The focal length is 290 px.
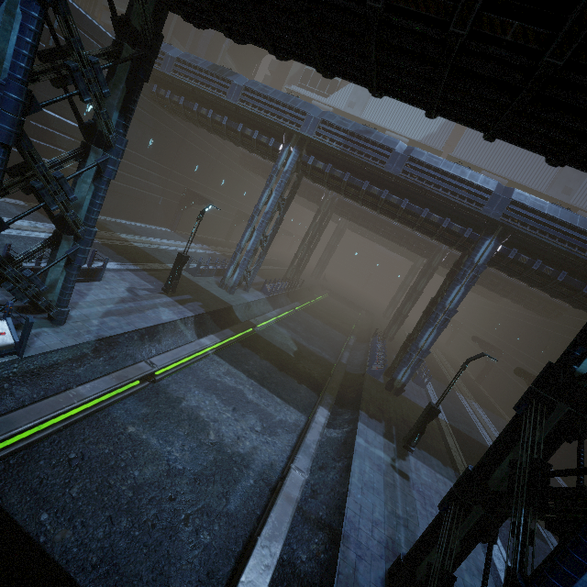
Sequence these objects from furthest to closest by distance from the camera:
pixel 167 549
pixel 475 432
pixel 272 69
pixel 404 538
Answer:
1. pixel 272 69
2. pixel 475 432
3. pixel 404 538
4. pixel 167 549

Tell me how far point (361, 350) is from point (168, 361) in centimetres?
1940

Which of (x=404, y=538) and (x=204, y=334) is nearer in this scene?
(x=404, y=538)

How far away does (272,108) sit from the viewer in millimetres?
19359

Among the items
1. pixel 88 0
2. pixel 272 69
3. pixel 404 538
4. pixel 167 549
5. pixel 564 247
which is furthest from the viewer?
pixel 272 69

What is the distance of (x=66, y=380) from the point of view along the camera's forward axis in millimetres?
9312

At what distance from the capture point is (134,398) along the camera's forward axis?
33.8 feet

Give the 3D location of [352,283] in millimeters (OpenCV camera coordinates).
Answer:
(15634, -2545, 77562)

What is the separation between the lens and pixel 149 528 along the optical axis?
6992 millimetres

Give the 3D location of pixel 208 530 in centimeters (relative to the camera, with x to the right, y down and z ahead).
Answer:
(-219, 612, 757)

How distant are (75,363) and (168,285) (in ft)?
24.4

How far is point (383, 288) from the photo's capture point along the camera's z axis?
75188mm

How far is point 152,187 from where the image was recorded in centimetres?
2767

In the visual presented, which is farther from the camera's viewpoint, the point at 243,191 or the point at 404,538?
the point at 243,191

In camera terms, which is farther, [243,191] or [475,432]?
[243,191]

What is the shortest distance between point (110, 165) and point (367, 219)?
92.7 feet

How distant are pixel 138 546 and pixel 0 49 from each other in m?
11.3

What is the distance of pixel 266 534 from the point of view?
293 inches

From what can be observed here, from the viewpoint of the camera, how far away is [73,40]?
670 cm

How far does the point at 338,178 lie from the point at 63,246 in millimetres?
15512

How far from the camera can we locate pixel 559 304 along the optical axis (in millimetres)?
28453

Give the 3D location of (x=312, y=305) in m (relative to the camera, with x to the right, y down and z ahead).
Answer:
(2.35, 1.55, 36.66)

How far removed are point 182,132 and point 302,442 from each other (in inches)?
1118
